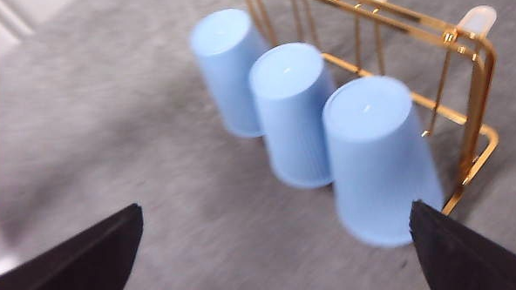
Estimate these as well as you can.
Query: Give the along-axis distance from the fingertip plane to the blue ribbed cup at (291, 83).
A: 10.0 inches
B: 6.6 inches
Result: B
Query: Before grasping the blue ribbed cup at (291, 83), should you move the gripper right?
A: Yes
B: No
Result: A
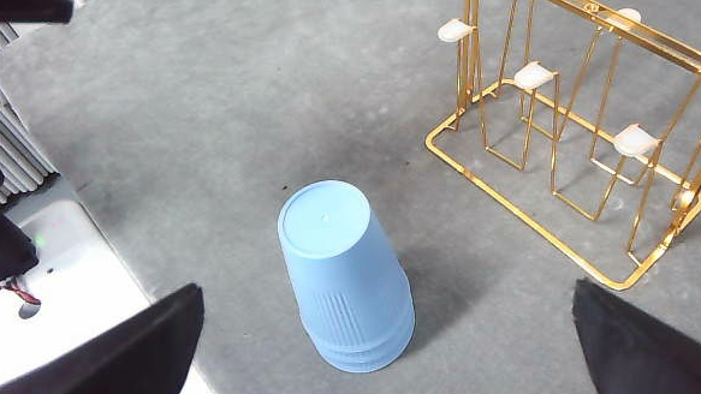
Query: Give the along-axis distance from the fingertip plane to the blue ribbed cup at (345, 273).
A: 15.7 inches
B: 10.5 inches
C: 7.1 inches
D: 23.4 inches
Result: C
Query: Before grasping the blue ribbed cup at (345, 273), should you move the gripper right?
A: No
B: Yes
Result: A
